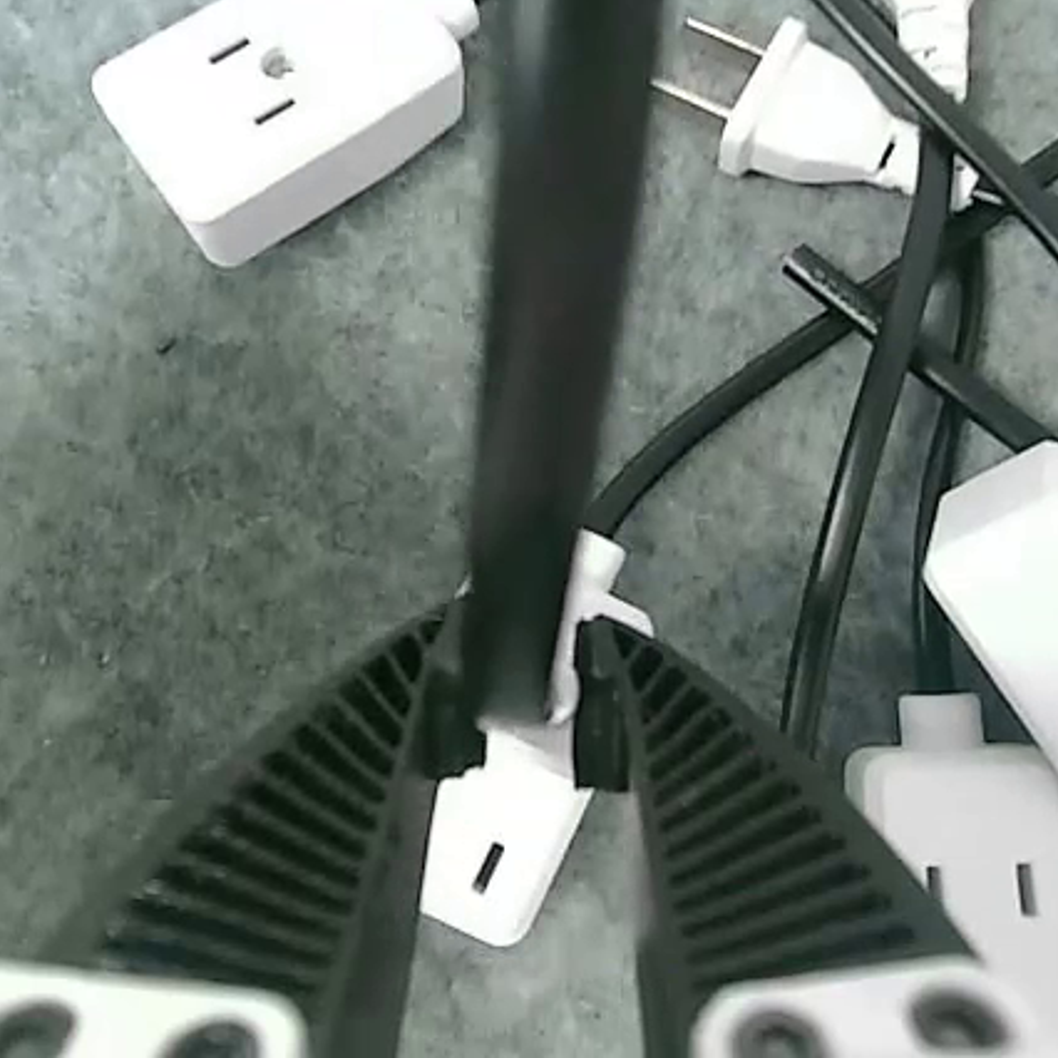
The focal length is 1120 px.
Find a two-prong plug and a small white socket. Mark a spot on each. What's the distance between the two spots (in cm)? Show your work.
Two-prong plug: at (820, 113), depth ≈ 17.0 cm
Small white socket: at (500, 845), depth ≈ 15.3 cm
Gap across the image ≈ 11.5 cm
Depth gap = 17.0 - 15.3 = 1.7 cm
Distance = √(gap across the image² + depth gap²) = √(11.5² + 1.7²) = 11.6 cm
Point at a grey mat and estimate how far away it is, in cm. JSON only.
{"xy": [11, 438], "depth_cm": 17.9}
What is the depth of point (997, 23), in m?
0.183
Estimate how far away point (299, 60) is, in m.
0.163
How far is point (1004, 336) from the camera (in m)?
0.177
